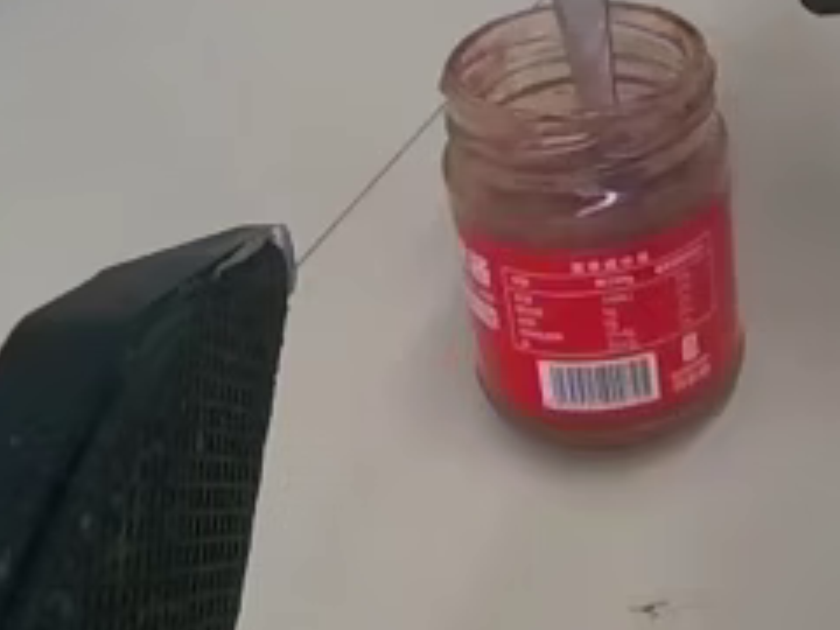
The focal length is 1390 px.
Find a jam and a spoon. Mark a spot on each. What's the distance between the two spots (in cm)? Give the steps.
Jam: at (589, 222), depth ≈ 24.9 cm
Spoon: at (575, 15), depth ≈ 26.3 cm
Offset in the image plane ≈ 3.8 cm
Depth offset = 26.3 − 24.9 = 1.4 cm
Straight-line distance = √(offset in the image plane² + depth offset²) = √(3.8² + 1.4²) = 4.0 cm
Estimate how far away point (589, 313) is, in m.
0.261
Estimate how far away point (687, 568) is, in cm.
26.6
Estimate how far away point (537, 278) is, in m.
0.257
